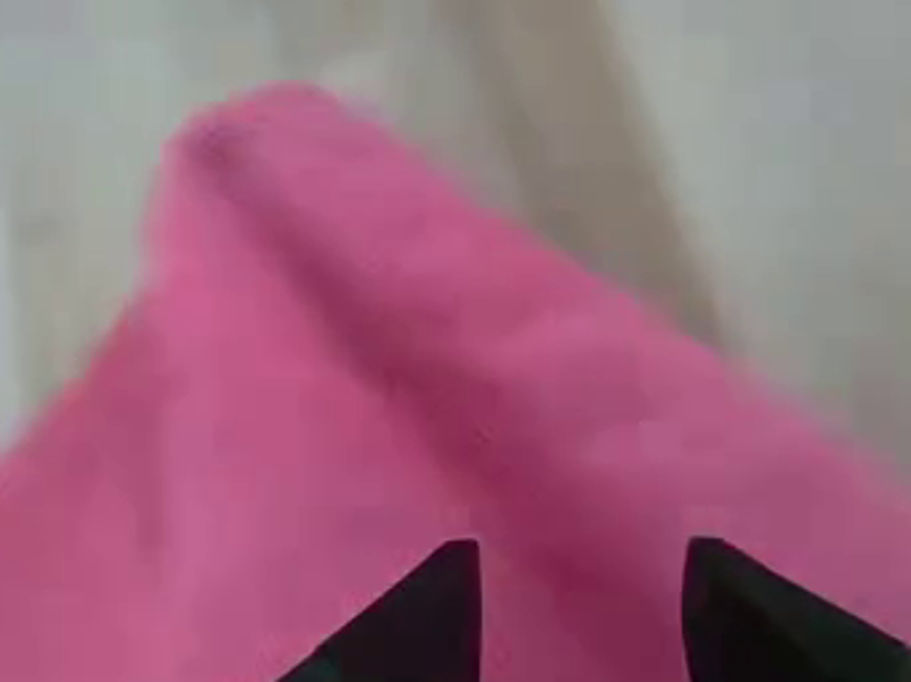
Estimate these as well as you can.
What would it take, sideways and vertically, for the arm to point at the microfiber cloth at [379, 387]?
A. 3.2 centimeters to the left, 1.3 centimeters up
B. 3.2 centimeters to the right, 1.3 centimeters up
=> A
Let me know the depth of the microfiber cloth.
A. 4.2 centimeters
B. 2.3 centimeters
C. 14.3 centimeters
D. 7.7 centimeters
=> C
